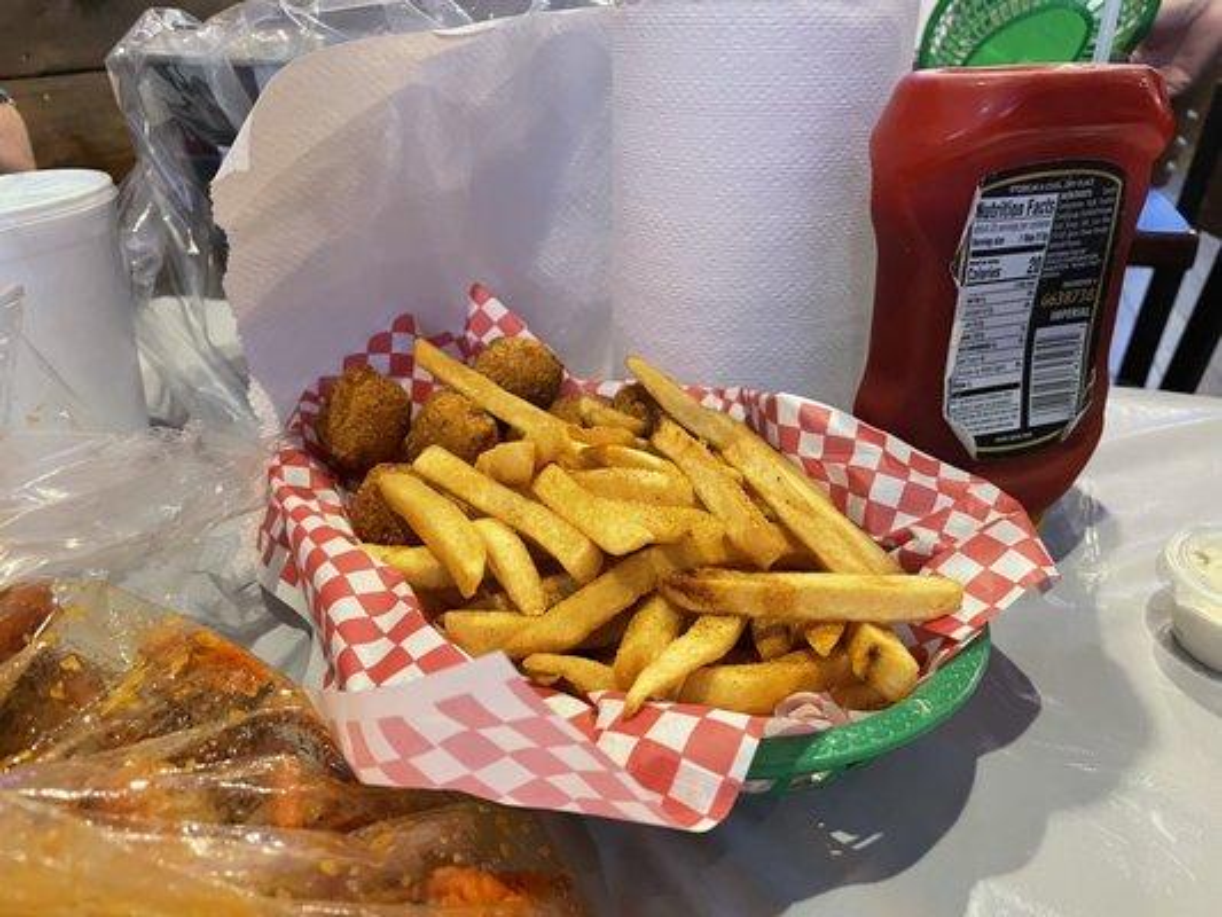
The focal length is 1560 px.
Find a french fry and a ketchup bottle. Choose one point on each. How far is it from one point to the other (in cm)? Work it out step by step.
French fry: pixel (815, 594), depth ~ 47.7 cm
Ketchup bottle: pixel (1007, 262), depth ~ 56.3 cm
Offset in the image plane ~ 13.9 cm
Depth offset = 56.3 - 47.7 = 8.6 cm
Distance = sqrt(offset in the image plane**2 + depth offset**2) = sqrt(13.9**2 + 8.6**2) = 16.3 cm
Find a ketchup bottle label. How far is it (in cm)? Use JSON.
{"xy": [1030, 303], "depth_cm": 57.2}
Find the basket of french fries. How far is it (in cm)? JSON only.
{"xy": [620, 576], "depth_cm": 49.8}
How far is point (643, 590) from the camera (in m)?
0.498
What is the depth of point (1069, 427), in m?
0.602
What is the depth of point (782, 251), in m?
0.618
